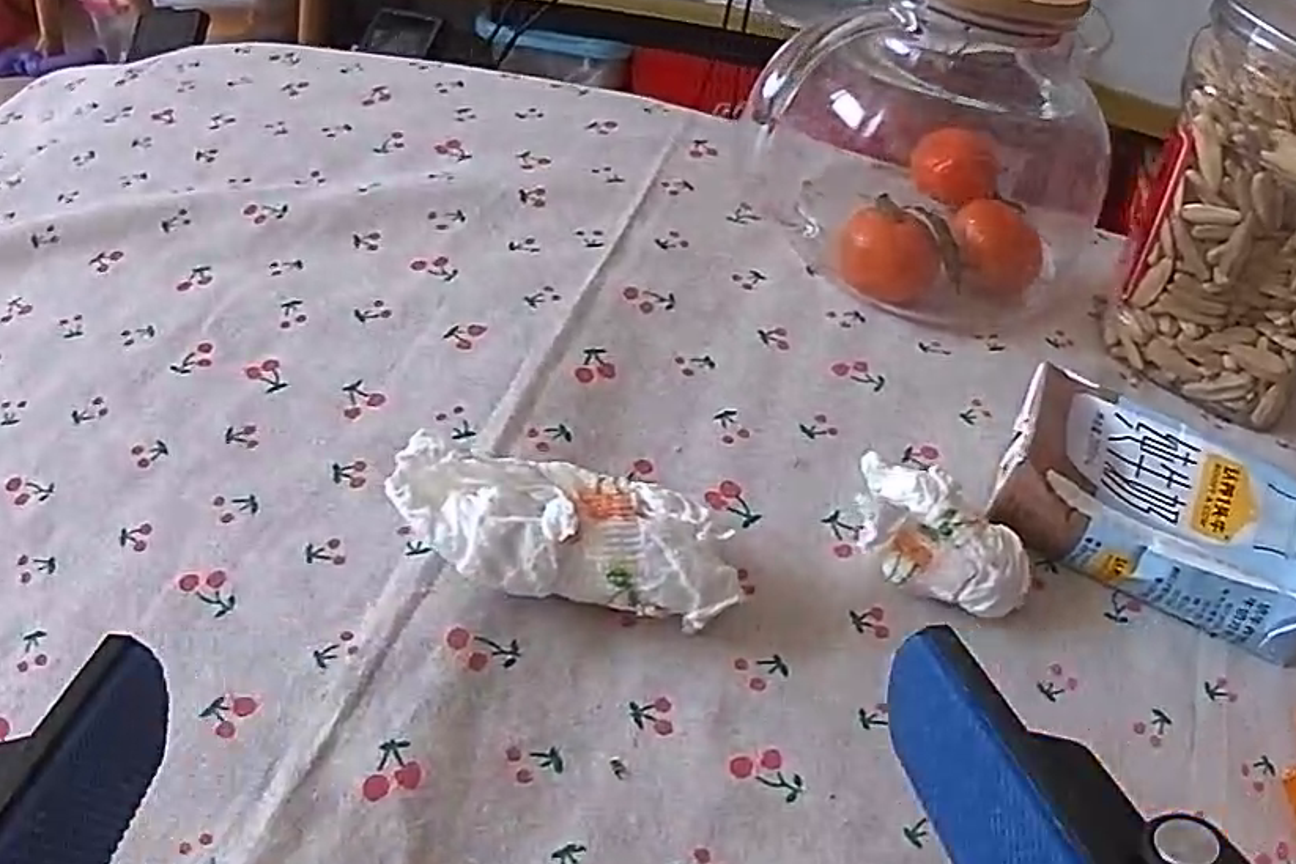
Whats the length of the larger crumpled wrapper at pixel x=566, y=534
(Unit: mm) 91 mm
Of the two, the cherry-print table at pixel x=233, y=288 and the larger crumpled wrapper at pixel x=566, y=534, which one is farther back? the cherry-print table
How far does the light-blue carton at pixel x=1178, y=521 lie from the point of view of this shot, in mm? 241 mm
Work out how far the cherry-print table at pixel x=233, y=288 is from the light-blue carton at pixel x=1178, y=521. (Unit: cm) 33 cm
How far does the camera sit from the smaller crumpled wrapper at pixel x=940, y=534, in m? 0.24 m
